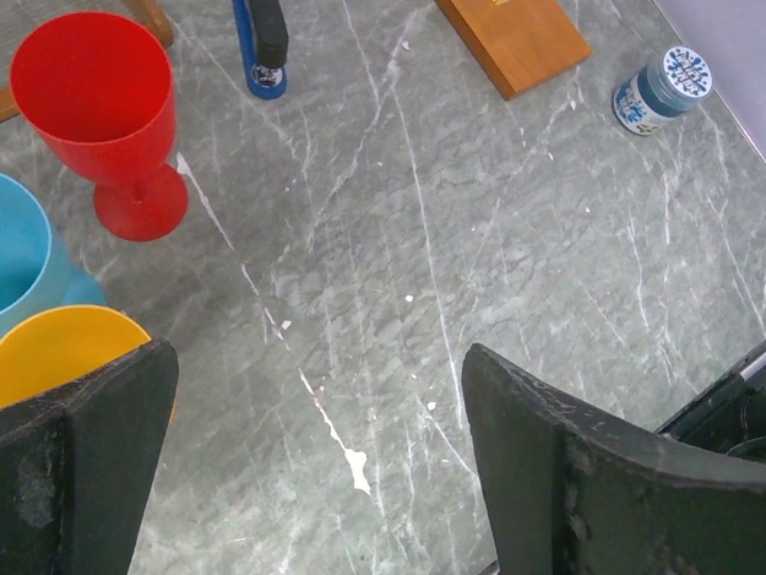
Where would you grab the red cup at (x=90, y=71), its right or left side, to pull it in toward the middle of the image?
Answer:
Right.
Does the red cup at (x=90, y=71) fall inside the left half of the frame?
Answer:
Yes.
